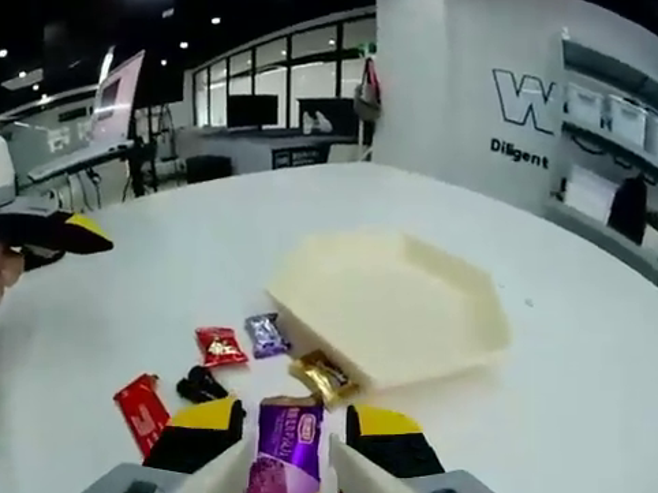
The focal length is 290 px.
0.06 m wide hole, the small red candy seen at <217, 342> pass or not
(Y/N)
Y.

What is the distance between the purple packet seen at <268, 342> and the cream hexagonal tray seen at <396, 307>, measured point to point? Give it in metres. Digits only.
0.120

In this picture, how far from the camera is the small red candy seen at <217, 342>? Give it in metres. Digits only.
0.201

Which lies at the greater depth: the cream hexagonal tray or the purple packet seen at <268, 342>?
cream hexagonal tray

